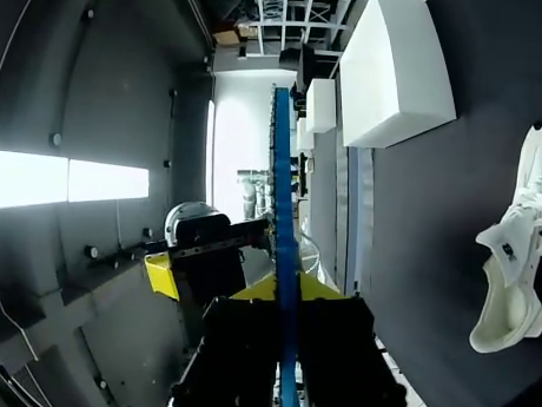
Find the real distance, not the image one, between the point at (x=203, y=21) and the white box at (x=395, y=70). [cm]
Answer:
about 474.5 centimeters
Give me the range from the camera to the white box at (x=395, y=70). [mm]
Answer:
about 353 millimeters
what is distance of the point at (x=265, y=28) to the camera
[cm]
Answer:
about 379.0 centimeters
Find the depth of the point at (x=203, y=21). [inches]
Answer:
about 141.3 inches
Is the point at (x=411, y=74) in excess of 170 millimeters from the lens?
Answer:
yes
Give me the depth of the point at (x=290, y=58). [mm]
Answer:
about 4017 millimeters
